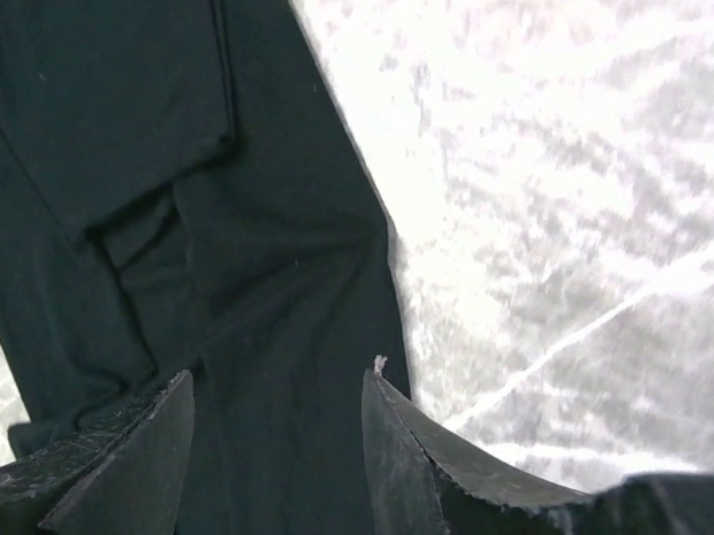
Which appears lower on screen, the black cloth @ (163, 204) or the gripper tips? The gripper tips.
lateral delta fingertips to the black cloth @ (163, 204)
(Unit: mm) Left 76 millimeters.
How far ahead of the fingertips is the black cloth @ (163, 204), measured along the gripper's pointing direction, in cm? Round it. 18 centimeters.
